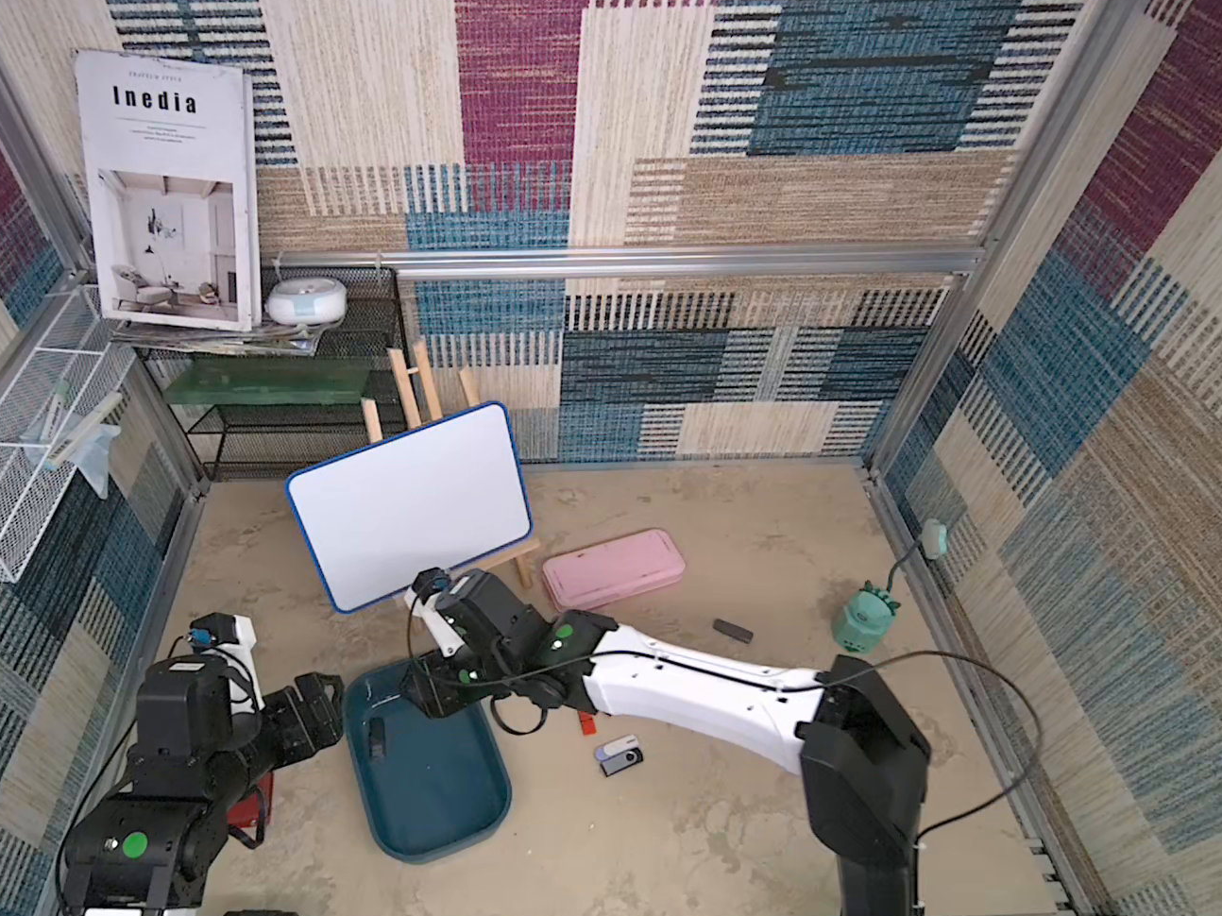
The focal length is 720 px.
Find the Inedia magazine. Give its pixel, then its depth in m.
(174, 143), 0.772 m
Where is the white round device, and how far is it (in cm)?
(300, 299), 88.8 cm
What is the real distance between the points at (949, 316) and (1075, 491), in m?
0.329
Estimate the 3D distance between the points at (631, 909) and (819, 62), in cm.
96.5
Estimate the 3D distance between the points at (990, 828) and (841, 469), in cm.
60.4
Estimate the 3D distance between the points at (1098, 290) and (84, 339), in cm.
120.9
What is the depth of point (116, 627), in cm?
103.9
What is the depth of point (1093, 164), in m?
0.804
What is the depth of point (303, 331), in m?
0.804
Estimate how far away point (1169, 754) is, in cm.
72.6
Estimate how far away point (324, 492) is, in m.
0.866
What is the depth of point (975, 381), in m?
1.020
